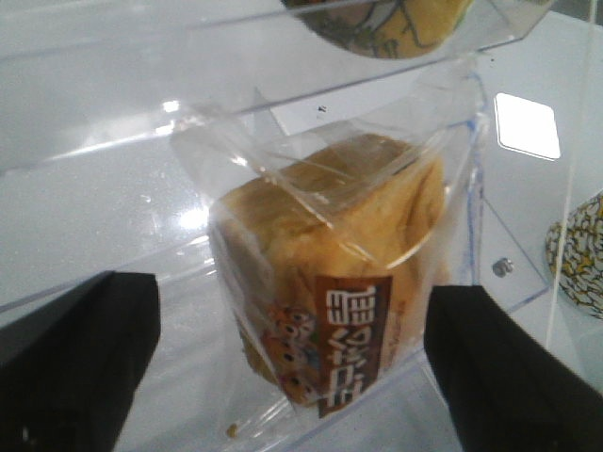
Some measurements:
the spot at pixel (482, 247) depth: 14.0 inches.
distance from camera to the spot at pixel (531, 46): 19.4 inches.
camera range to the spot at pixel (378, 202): 4.7 inches.
